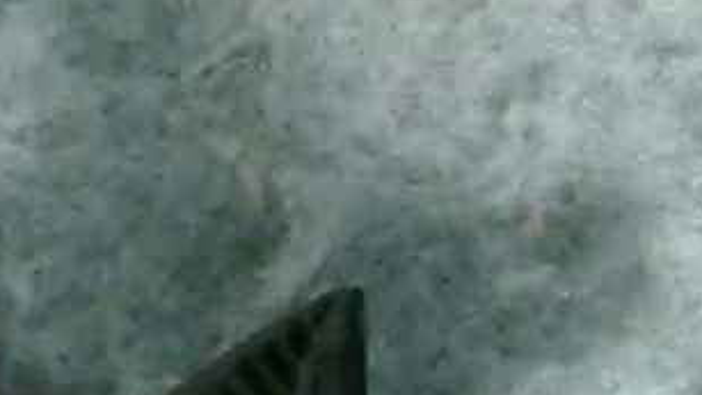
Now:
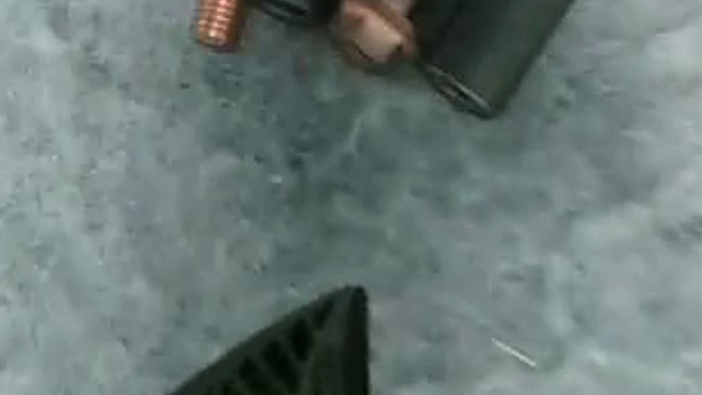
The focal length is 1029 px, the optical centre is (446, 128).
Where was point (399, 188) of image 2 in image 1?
out of view
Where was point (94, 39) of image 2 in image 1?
out of view
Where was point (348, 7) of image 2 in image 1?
out of view
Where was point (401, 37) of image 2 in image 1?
out of view
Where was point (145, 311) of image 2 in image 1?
out of view
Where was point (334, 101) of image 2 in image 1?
out of view
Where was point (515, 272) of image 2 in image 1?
out of view
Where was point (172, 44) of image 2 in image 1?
out of view
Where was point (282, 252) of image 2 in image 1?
out of view
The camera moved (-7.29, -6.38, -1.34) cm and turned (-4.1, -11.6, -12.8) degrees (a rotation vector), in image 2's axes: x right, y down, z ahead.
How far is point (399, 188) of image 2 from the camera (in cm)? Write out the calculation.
Match in image 1: out of view, so can't triangulate
Estimated depth ≈ 19.3 cm
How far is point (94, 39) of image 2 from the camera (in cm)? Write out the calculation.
Match in image 1: out of view, so can't triangulate
Estimated depth ≈ 20.7 cm
